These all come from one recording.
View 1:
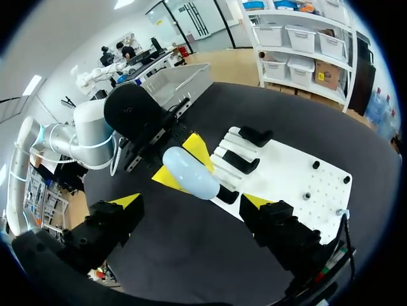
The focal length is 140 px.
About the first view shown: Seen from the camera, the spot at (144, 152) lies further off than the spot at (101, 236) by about 123 millimetres.
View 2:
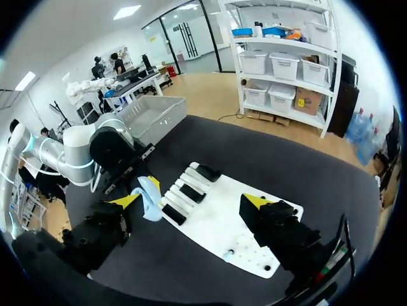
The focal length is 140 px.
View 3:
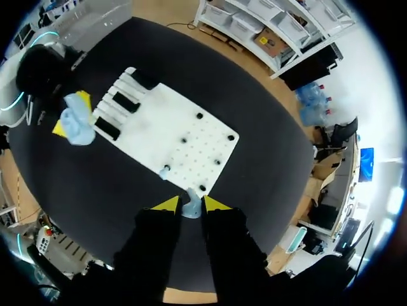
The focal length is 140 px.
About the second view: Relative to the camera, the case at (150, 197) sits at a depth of 154 millimetres.
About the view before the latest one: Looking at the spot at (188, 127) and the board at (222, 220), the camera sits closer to the board at (222, 220).
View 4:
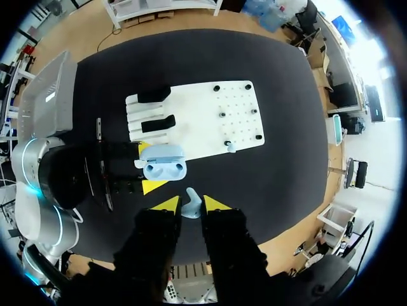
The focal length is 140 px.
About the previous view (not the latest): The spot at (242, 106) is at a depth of 299 millimetres.
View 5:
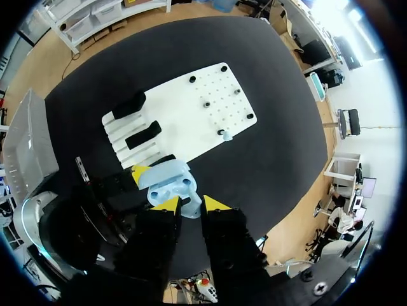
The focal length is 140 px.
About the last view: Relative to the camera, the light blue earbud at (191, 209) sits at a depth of 111 millimetres.
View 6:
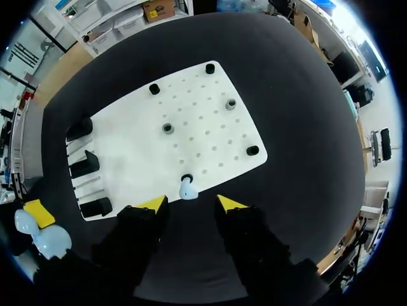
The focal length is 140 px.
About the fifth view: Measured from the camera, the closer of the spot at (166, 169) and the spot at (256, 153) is the spot at (166, 169).
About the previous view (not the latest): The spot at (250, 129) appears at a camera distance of 283 millimetres.
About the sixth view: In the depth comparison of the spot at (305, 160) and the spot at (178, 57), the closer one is the spot at (305, 160).
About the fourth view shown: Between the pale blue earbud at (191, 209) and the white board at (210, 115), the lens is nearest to the pale blue earbud.
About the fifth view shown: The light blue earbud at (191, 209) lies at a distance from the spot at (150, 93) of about 217 millimetres.
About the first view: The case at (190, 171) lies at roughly 99 millimetres from the camera.
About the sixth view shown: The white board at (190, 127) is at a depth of 156 millimetres.
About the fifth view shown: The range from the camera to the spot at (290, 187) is 323 millimetres.
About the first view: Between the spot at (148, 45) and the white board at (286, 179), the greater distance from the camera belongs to the spot at (148, 45).
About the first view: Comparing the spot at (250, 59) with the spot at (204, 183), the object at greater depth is the spot at (250, 59).
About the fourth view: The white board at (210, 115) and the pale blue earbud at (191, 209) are 212 millimetres apart.
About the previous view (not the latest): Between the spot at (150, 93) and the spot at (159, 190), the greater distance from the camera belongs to the spot at (150, 93).
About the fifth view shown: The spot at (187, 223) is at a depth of 263 millimetres.
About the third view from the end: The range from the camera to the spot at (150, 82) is 261 millimetres.
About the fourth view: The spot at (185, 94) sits 265 millimetres from the camera.
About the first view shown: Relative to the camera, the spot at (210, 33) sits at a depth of 2652 millimetres.
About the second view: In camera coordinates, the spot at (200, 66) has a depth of 3427 millimetres.
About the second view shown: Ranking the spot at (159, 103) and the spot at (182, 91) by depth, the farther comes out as the spot at (182, 91).
